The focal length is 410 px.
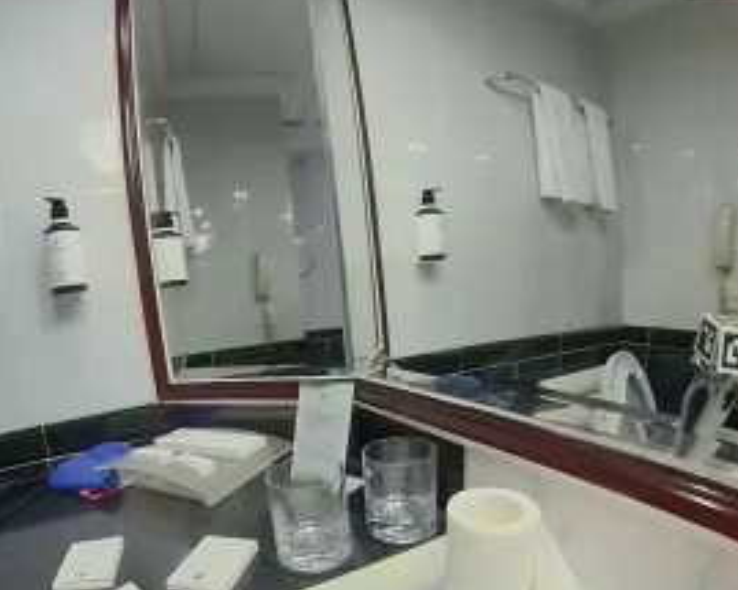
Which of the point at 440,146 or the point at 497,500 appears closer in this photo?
the point at 497,500

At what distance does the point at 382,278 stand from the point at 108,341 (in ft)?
1.966

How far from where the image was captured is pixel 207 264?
88.9cm

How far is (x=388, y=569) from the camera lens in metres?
0.319

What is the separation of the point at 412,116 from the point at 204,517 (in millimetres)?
993

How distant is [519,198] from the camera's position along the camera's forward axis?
4.104ft

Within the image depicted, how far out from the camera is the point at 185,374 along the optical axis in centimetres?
71.0

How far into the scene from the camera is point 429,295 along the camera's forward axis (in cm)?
105.0

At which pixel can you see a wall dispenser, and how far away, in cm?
[61,242], 58.1 cm

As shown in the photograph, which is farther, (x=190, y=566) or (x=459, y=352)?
(x=459, y=352)

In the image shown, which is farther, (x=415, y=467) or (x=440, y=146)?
(x=440, y=146)

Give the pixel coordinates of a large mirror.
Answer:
(242, 102)

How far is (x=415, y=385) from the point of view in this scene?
481 mm

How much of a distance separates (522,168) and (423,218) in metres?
0.473

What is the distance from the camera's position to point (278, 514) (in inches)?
13.06

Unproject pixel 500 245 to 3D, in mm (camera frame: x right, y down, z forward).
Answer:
(366, -146, 1195)

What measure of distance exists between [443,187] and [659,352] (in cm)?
109.6

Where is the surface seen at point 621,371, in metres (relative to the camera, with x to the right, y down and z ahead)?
(0.766, 0.188, 1.174)

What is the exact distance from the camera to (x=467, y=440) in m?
0.380
